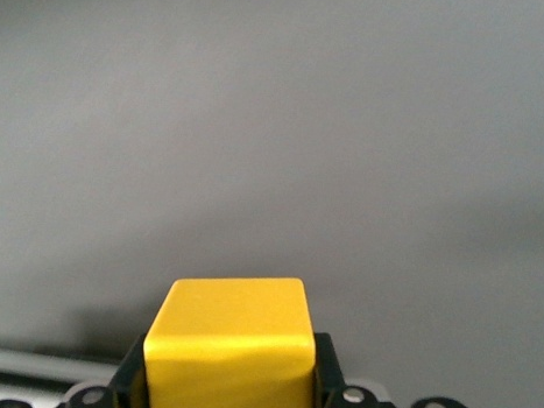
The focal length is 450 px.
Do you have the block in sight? yes
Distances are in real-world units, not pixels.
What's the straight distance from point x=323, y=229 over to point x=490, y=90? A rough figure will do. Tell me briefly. I get 199 millimeters.
